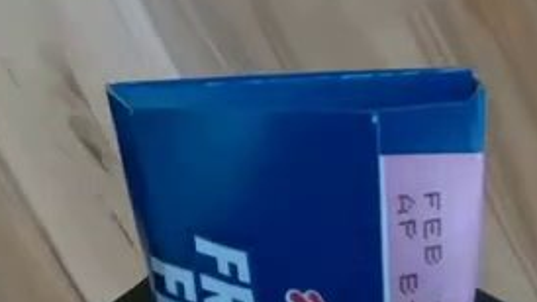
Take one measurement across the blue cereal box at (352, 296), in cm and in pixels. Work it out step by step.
Real size ≈ 3.7 cm
Endpoints: (153, 296), (473, 296)
Size in the image = 473 - 153 = 320 px
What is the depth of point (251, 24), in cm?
29.9
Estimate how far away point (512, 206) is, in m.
0.294
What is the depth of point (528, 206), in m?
0.294
